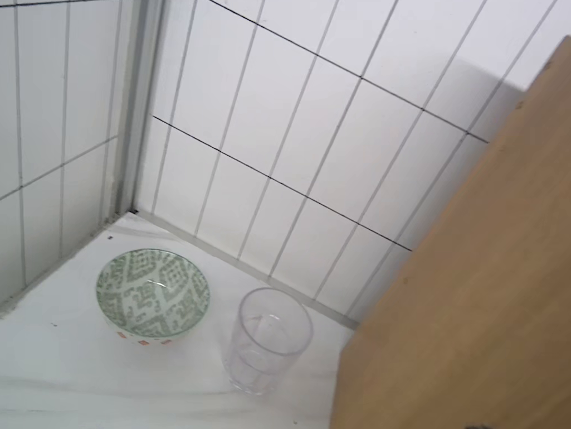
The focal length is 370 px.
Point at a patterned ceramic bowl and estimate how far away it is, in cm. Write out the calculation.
Location: (154, 295)
Endpoints: (124, 253), (181, 334)
Size in pixels = sqrt((181 - 124)**2 + (334 - 253)**2) = 99 px
Actual size ~ 11.1 cm
Distance from the camera = focal length * actual size / size in pixels = 370 * 11.1 / 99 = 41.5 cm
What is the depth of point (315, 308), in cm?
56.9
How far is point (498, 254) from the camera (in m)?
0.259
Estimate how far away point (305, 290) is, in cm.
58.5
